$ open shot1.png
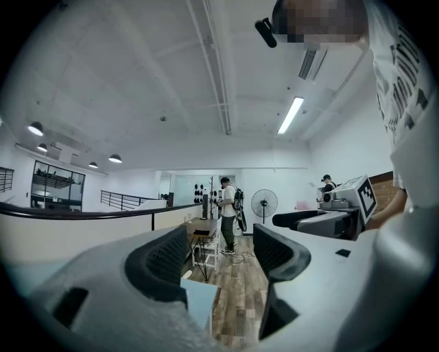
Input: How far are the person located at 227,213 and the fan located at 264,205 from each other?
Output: 131 centimeters
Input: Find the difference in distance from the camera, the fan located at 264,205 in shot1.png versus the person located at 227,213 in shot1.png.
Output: 70 centimeters
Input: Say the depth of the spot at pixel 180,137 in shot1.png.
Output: 379 centimeters
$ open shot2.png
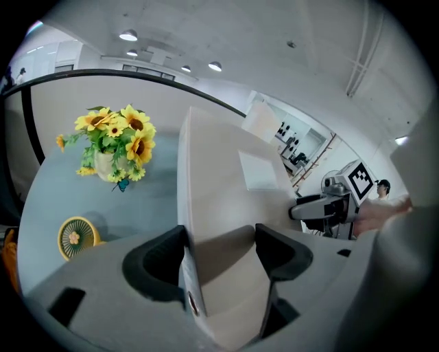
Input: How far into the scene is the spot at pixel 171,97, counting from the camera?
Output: 40 centimeters
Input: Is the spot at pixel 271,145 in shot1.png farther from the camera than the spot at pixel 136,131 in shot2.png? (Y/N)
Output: Y
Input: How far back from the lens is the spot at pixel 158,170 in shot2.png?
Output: 30 centimeters
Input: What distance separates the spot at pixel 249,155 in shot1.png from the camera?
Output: 324 centimeters
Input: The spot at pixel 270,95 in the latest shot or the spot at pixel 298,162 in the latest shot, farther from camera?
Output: The spot at pixel 298,162 in the latest shot
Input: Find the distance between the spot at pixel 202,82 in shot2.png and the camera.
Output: 538 centimeters
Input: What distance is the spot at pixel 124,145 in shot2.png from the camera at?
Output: 15 centimeters
